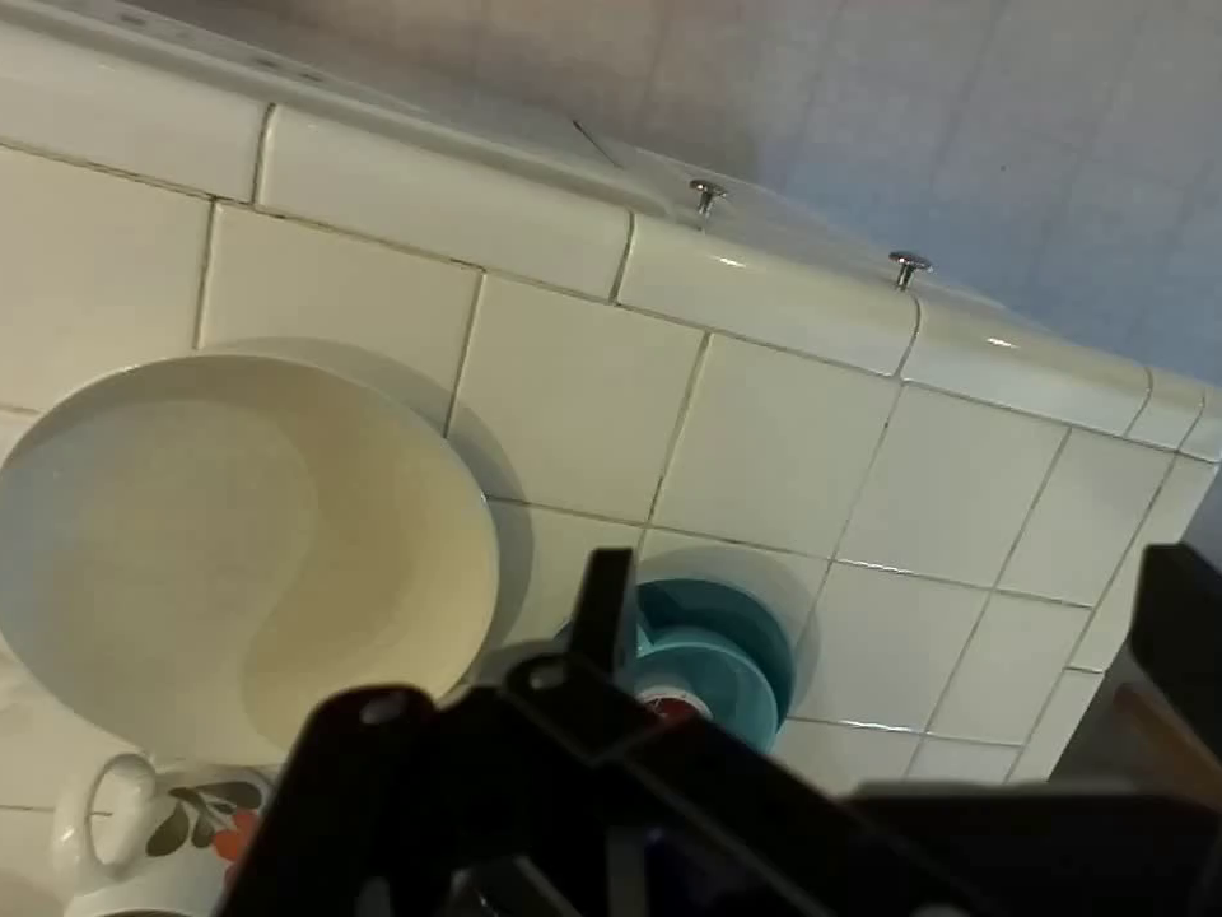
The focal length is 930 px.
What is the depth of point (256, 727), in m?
0.477
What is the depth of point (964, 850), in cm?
8.8
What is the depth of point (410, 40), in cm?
115.4
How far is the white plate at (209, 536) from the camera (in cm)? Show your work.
True span ≈ 21.3 cm
Edge pixels: (10, 644), (456, 458)
Span in pixels = √((456 − 10)² + (644 − 458)²) = 483 px
Depth = focal length × true span ÷ span in pixels = 930 × 21.3 ÷ 483 = 41.0 cm
